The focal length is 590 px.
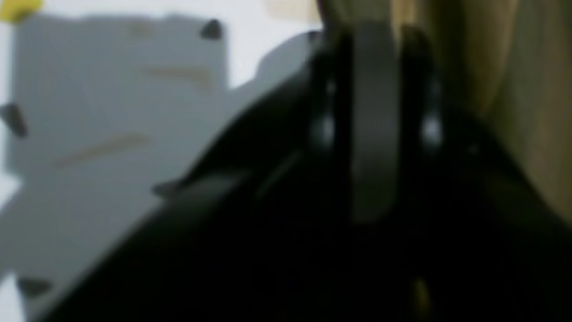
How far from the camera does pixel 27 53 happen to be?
110mm

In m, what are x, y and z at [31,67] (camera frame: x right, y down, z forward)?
(-0.044, -0.017, 0.110)

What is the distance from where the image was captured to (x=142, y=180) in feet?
0.35

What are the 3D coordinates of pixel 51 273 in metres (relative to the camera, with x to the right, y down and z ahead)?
(-0.037, 0.018, 0.103)

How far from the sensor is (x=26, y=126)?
10.8cm

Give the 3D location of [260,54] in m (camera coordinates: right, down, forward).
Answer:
(-0.005, -0.020, 0.111)

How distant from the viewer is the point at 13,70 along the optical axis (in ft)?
0.36

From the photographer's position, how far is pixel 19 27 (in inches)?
4.37

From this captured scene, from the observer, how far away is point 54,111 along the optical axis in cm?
10.8

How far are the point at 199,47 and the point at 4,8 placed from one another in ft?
0.12

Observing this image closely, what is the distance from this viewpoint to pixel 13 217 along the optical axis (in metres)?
0.10

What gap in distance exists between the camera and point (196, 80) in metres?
0.11

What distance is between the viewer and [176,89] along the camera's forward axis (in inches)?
4.31
